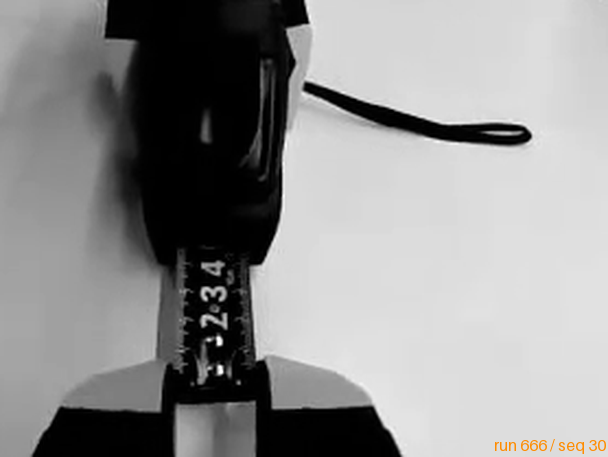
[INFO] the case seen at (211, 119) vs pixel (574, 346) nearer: The case seen at (211, 119).
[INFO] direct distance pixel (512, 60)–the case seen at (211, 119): 0.288 metres.
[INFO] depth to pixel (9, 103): 0.200 metres.
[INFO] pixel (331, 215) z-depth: 0.191 metres.
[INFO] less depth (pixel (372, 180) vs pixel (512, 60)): Pixel (372, 180).
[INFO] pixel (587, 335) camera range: 0.170 metres.
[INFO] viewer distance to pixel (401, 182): 0.209 metres.
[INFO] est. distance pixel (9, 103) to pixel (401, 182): 0.203 metres.
